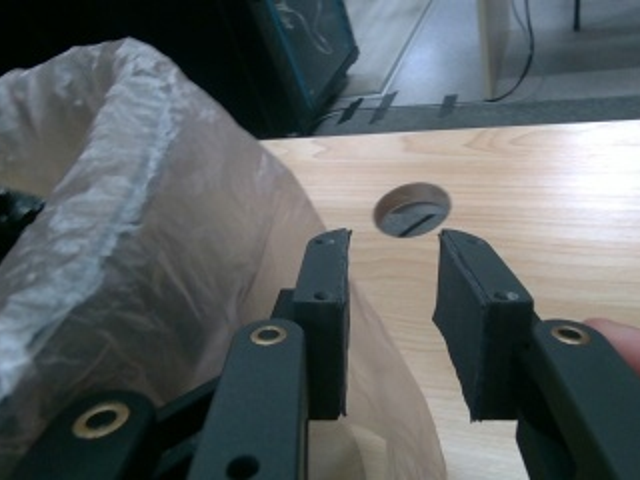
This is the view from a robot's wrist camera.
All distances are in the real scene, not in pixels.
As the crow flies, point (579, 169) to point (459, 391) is 6.2 inches.
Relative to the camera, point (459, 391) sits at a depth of 7.3 inches.
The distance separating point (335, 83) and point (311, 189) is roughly 62.6 inches.
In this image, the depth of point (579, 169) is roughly 9.8 inches.
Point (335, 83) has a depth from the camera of 70.6 inches.
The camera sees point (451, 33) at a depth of 75.5 inches.
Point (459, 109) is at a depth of 58.9 inches.
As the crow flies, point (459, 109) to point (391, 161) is 52.1 inches.
